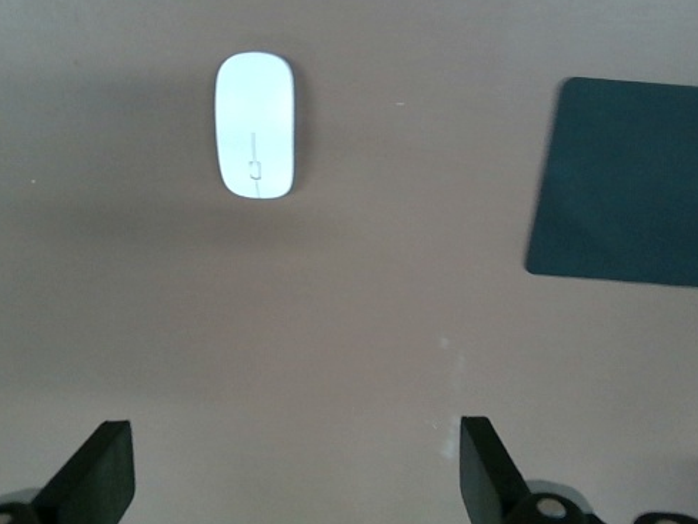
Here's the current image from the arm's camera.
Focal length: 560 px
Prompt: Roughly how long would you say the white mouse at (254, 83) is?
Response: 11.4 cm

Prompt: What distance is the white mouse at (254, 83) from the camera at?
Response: 41.3 cm

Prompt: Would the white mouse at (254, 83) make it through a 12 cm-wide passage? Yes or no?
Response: Yes

